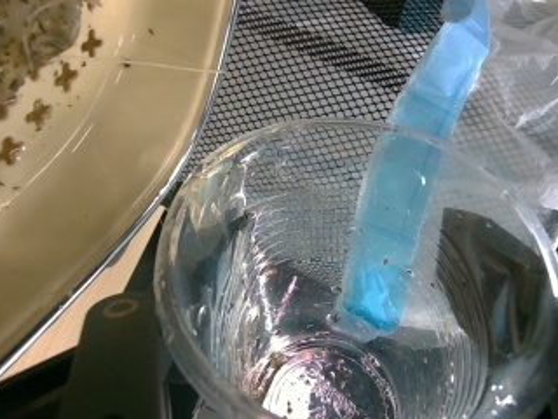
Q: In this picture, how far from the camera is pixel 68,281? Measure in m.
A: 0.098
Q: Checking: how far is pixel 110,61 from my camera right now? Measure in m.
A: 0.108
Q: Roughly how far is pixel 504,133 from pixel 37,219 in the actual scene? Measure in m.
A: 0.153
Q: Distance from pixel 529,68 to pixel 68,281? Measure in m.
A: 0.167
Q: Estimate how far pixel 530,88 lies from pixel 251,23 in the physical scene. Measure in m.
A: 0.121
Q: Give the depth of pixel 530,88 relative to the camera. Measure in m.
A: 0.135
